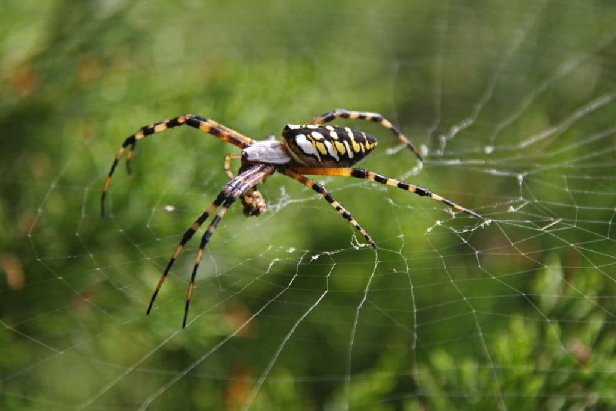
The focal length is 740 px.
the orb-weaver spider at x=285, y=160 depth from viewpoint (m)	0.134
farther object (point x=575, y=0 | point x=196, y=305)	point x=575, y=0
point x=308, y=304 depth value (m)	0.112
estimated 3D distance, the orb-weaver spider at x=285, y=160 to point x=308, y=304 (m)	0.032
